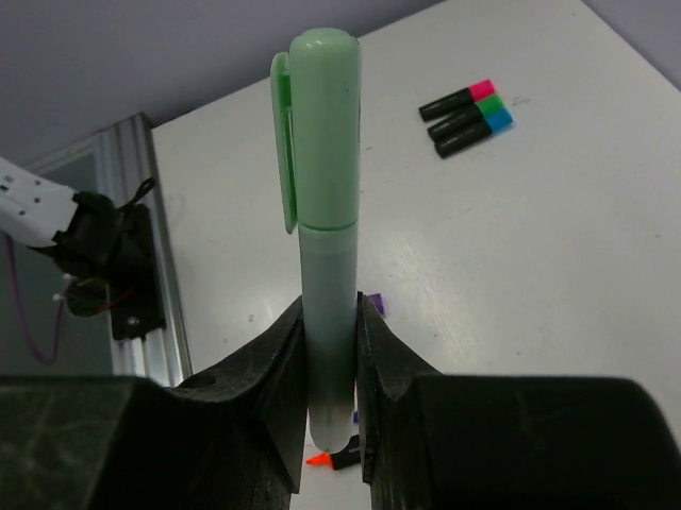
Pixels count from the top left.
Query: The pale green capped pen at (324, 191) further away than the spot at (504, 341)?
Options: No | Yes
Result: No
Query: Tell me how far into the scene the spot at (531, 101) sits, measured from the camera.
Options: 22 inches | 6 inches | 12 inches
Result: 22 inches
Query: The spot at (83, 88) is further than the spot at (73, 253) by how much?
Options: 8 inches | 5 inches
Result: 8 inches
